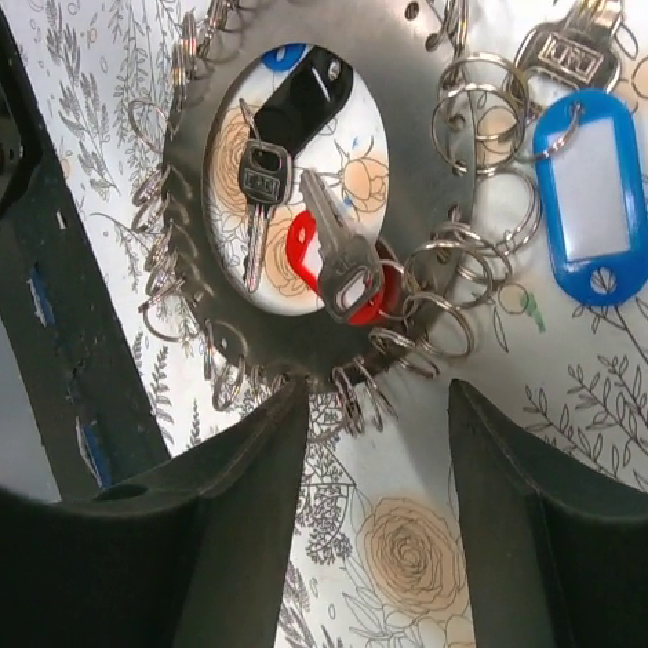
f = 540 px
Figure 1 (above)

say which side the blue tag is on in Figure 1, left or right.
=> right
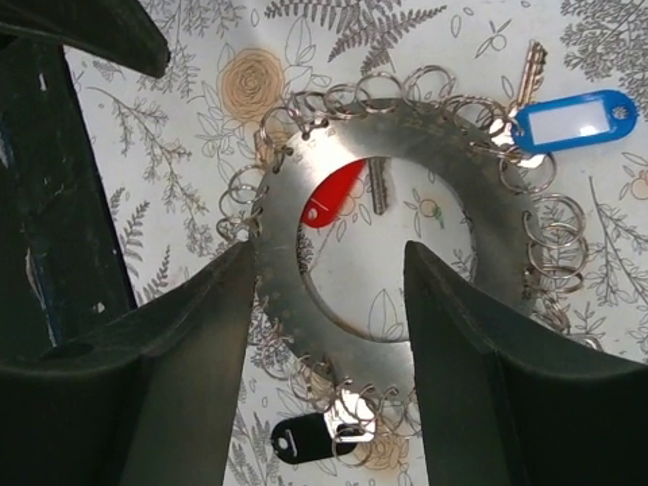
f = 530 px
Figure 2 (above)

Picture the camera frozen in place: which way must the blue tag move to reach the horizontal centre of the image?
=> left
